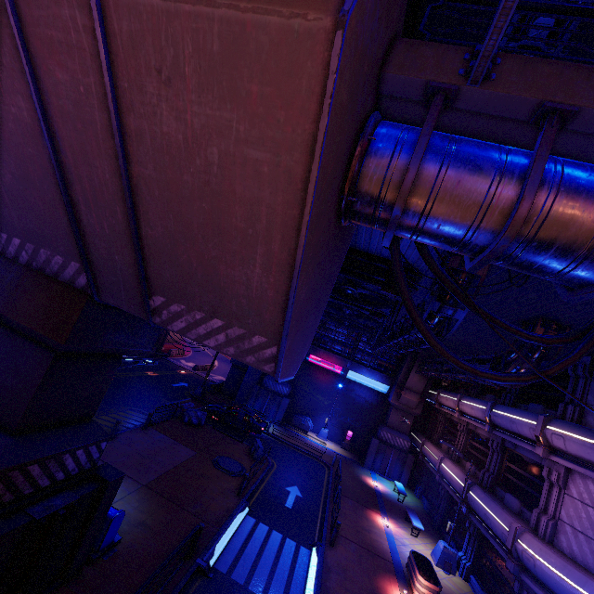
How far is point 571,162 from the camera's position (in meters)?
4.13

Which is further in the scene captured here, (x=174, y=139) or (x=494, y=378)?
(x=494, y=378)

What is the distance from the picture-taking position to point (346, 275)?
12.2 m

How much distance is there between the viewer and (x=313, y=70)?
2873 mm

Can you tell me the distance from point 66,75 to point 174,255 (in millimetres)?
2653

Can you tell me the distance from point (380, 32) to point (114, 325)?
771 centimetres

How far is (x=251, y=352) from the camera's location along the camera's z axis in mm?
5312

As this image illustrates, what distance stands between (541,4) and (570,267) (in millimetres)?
3991

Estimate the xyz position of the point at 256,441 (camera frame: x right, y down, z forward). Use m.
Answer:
(-2.85, 10.20, 21.00)

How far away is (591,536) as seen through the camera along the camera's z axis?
10.7 m

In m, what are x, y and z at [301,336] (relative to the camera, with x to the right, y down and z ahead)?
(0.08, 0.79, 5.96)

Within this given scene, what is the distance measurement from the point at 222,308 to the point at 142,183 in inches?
87.3

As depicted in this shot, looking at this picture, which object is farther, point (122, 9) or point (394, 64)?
point (394, 64)

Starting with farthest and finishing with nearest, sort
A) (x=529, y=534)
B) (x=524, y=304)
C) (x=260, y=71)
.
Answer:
1. (x=529, y=534)
2. (x=524, y=304)
3. (x=260, y=71)

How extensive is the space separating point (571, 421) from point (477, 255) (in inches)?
510

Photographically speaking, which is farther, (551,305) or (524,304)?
(524,304)

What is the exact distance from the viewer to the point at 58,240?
19.2ft

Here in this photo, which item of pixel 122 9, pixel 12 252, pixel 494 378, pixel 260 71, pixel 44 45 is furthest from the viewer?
pixel 12 252

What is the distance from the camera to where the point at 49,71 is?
13.1ft

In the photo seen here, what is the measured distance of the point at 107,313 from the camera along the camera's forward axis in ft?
22.9

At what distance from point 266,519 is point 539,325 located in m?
14.9

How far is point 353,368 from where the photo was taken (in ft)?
107

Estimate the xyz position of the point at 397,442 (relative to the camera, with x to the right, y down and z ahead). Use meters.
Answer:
(9.66, 13.93, 28.48)
